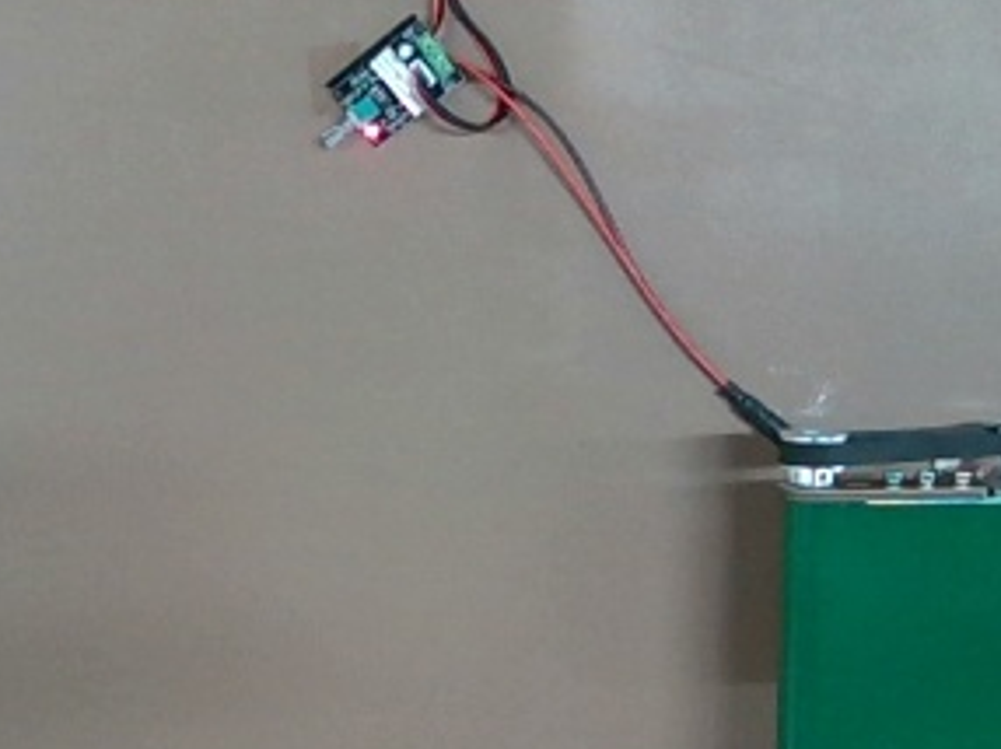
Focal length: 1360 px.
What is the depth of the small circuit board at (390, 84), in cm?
59.6
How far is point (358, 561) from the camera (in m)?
0.626
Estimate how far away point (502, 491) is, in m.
0.622
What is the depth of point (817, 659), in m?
0.563
